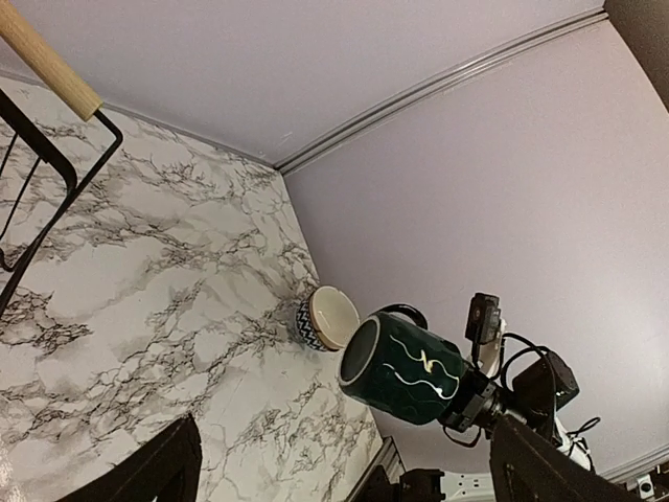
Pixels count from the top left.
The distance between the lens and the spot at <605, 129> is 590 millimetres.
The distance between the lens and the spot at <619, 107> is 572 millimetres.
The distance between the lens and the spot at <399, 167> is 779 millimetres.
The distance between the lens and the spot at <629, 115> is 562 millimetres.
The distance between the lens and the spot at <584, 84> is 605 millimetres.
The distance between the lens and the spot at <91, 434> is 244 millimetres.
